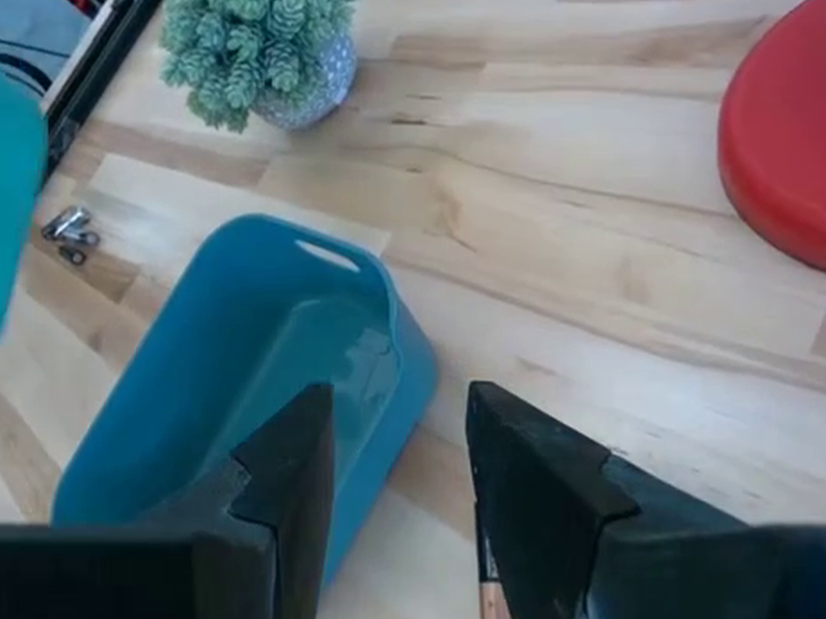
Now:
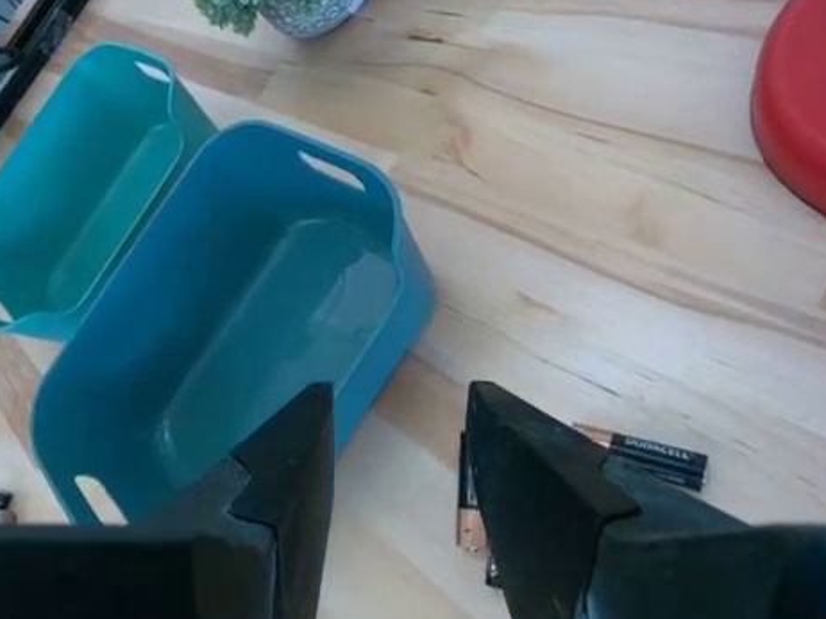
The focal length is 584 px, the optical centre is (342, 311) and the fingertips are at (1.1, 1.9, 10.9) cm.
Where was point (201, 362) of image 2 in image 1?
[215, 445]
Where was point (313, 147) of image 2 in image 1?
[309, 236]
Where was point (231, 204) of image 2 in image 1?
[235, 293]
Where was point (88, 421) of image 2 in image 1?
[108, 514]
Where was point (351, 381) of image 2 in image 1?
[364, 454]
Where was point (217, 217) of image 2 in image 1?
[222, 306]
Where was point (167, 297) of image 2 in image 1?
[179, 385]
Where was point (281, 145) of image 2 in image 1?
[279, 235]
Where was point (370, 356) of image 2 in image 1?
[380, 432]
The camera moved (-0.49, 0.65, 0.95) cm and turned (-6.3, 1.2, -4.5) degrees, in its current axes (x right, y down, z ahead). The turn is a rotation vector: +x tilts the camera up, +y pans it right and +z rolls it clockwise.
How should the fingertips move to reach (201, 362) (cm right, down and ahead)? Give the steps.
Same point in image 1: (215, 445)
Lens distortion: small
Corrected for the turn = (215, 445) rotated by (6.3, -1.2, 4.5) degrees = (197, 369)
Shift in y = 369 - 362 = 7 px, too small to triangulate
Estimated depth ≈ 36.0 cm
Right of the camera = (x - centre x) * depth / focal length = (201 - 342) * 36.0 / 584 = -8.7 cm
Down from the camera = (y - centre y) * depth / focal length = (362 - 311) * 36.0 / 584 = 3.1 cm
Offset = (right, down, depth) - fingertips = (-8.7, 3.1, 36.0) - (1.1, 1.9, 10.9) = (-9.8, 1.2, 25.1) cm
If I closed now, would that point be between the fingertips? no
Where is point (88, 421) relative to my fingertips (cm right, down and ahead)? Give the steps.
Same point in image 1: (108, 514)
Lens distortion: small
Corrected for the turn = (108, 514) rotated by (6.3, -1.2, 4.5) degrees = (88, 427)
Shift in y = 427 - 421 = 6 px, too small to triangulate
Estimated depth ≈ 32.0 cm
Right of the camera = (x - centre x) * depth / focal length = (88 - 342) * 32.0 / 584 = -13.9 cm
Down from the camera = (y - centre y) * depth / focal length = (421 - 311) * 32.0 / 584 = 6.0 cm
Offset = (right, down, depth) - fingertips = (-13.9, 6.0, 32.0) - (1.1, 1.9, 10.9) = (-15.0, 4.1, 21.1) cm
If I closed now, would that point be between the fingertips? no
